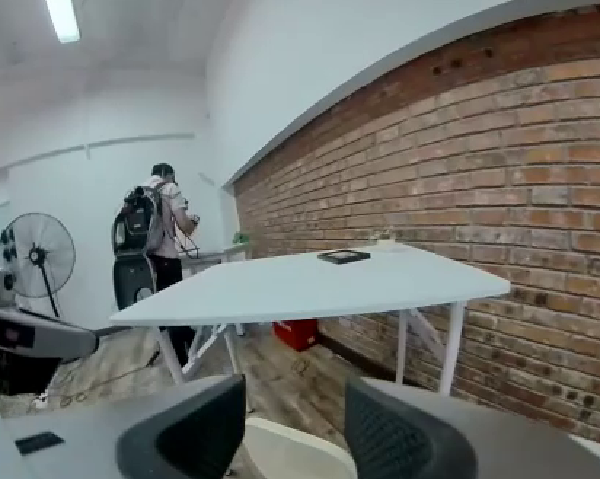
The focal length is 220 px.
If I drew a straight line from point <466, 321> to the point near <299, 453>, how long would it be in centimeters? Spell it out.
Seventy-five centimetres.
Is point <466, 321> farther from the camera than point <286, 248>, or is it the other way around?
Point <286, 248>.
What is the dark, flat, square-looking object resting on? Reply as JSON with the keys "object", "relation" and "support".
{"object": "dark flat square-looking object", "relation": "on", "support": "white table"}
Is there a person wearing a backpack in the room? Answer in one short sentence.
Yes, a person wearing a backpack is standing in the room.
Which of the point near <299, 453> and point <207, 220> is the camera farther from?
Point <207, 220>.
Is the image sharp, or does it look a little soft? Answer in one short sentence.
The image looks a little soft, with fine details blurred.
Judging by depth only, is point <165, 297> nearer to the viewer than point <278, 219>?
Yes.
